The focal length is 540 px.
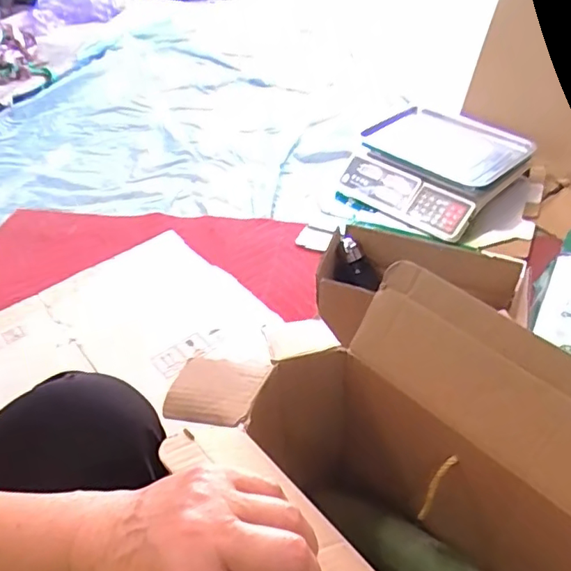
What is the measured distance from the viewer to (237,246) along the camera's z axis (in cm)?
114.2

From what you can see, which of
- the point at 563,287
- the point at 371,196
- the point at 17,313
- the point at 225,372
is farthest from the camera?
the point at 371,196

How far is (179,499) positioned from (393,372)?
0.23 m

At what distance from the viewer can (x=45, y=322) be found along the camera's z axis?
40.12 inches

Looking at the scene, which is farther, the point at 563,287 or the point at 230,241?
the point at 230,241

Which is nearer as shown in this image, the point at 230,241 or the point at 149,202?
the point at 230,241

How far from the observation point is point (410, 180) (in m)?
1.23

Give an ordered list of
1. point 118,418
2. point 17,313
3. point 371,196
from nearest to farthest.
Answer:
1. point 118,418
2. point 17,313
3. point 371,196

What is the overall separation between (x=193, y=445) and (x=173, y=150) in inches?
50.79

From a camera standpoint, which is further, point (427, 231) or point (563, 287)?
point (427, 231)

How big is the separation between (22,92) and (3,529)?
2.02 m

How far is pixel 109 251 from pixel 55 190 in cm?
39.7

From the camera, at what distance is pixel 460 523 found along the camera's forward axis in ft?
1.56

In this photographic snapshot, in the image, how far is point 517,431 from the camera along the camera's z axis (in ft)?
1.25

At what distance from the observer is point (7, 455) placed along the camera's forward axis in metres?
0.36

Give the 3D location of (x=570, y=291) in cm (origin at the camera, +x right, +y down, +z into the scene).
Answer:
(43.9, 0.9, 83.8)

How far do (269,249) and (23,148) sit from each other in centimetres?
91.5

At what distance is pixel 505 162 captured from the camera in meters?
1.23

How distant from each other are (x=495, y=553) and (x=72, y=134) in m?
1.61

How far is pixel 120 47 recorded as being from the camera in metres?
2.06

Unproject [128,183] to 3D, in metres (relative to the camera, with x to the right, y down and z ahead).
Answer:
(-0.410, -0.266, 1.421)

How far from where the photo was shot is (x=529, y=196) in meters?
1.25

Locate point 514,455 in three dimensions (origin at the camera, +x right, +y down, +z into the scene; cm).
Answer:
(16.1, 12.0, 38.3)
